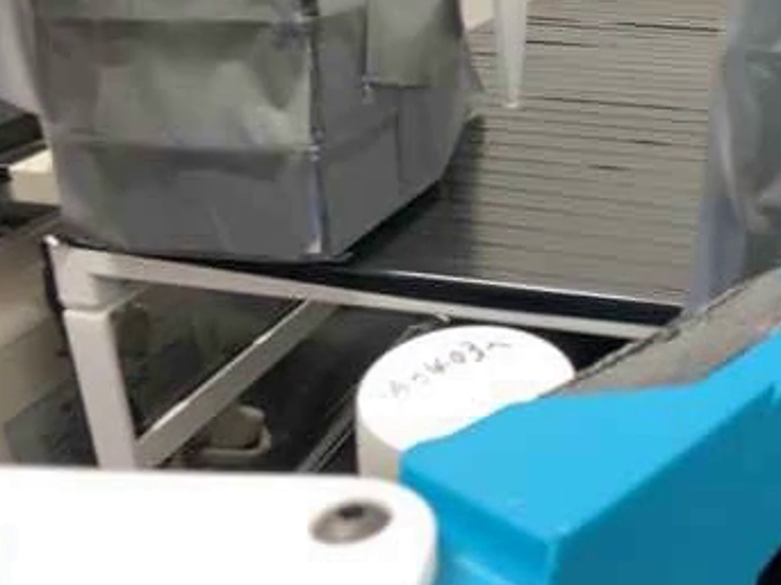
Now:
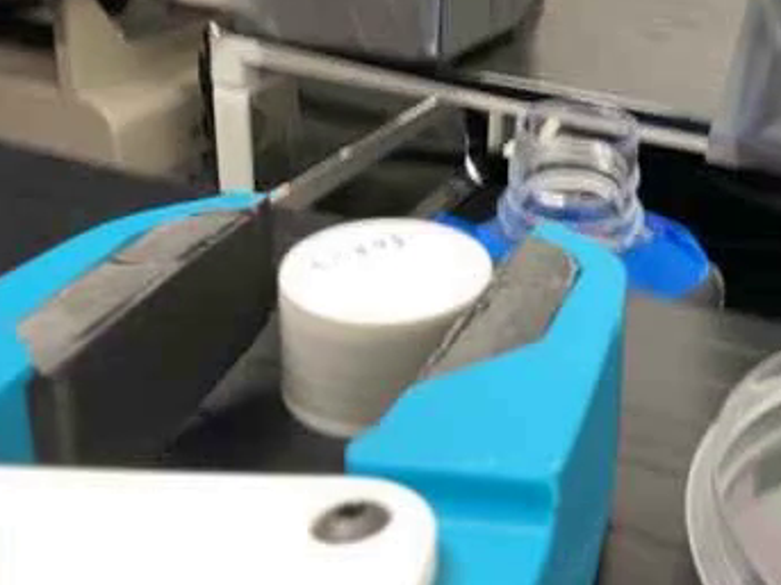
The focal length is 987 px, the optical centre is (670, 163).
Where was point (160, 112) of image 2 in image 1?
[14, 335]
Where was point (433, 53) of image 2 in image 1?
[318, 252]
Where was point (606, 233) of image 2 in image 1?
out of view
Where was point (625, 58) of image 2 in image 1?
[573, 208]
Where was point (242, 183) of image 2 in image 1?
[116, 416]
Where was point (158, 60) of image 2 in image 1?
[5, 271]
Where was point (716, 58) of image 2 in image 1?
[686, 191]
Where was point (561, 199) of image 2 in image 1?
hidden
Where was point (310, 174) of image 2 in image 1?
[215, 375]
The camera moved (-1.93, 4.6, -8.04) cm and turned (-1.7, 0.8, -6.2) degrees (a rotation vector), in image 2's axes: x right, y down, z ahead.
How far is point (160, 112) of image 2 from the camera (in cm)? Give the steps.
In image 1: (14, 335)
Lens distortion: too large to triangulate
Estimated depth ~ 42.7 cm
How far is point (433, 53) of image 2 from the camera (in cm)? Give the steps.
In image 1: (318, 252)
Lens distortion: small
Corrected for the turn = (318, 252) rotated by (1.7, -0.8, 6.2) degrees = (297, 184)
Parallax in x = 297 - 433 = -136 px
Pixels from centre = 297 - 670 = -373 px
Depth = (focal length * move right - pixels from centre * move ahead) / parallax = (987 * (-1.93) - (-373) * (-8.04)) / (-136) = (-1904.91 - 2998.92) / (-136) = -4903.83 / (-136) = 36.1 cm
